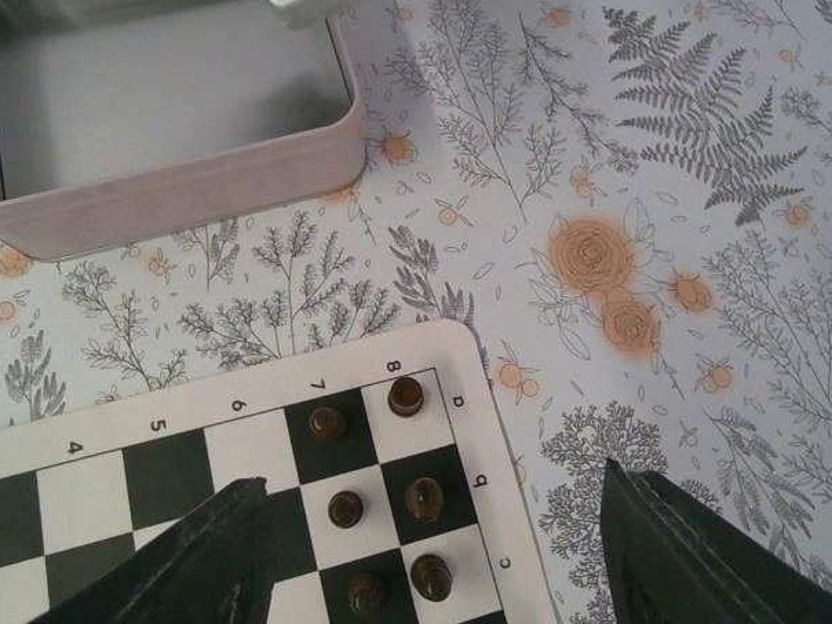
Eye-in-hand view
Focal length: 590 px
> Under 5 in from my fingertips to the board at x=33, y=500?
no
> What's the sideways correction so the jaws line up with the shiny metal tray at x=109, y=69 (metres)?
left 0.191 m
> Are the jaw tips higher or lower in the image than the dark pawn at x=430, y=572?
higher
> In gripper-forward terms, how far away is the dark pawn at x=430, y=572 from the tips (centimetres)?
around 10.2 cm
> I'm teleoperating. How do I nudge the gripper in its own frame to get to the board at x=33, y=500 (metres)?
left 0.185 m, then down 0.120 m, then forward 0.119 m
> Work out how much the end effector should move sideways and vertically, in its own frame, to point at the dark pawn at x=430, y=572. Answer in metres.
left 0.008 m, then down 0.138 m
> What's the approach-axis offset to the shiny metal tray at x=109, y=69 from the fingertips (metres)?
around 0.270 m
